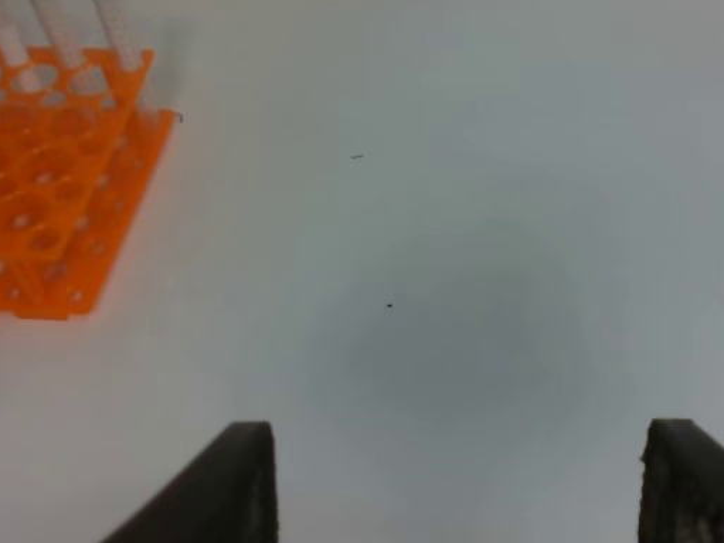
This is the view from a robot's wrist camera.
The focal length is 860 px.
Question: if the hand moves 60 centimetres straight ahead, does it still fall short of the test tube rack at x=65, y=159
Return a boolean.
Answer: False

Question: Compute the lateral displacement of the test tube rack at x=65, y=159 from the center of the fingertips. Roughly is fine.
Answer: Maybe 19 centimetres left.

